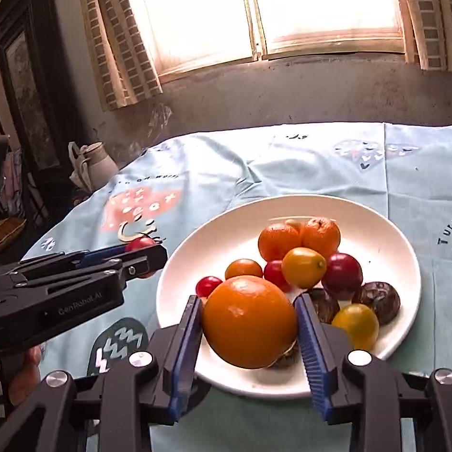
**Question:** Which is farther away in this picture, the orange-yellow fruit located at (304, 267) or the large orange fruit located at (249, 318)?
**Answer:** the orange-yellow fruit

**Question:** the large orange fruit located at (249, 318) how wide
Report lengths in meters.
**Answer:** 0.036 m

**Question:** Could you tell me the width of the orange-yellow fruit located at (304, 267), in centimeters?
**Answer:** 3.8 cm

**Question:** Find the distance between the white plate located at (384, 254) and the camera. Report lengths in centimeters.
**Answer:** 28.7 cm

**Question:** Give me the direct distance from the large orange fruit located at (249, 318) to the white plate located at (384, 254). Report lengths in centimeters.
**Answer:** 22.8 cm

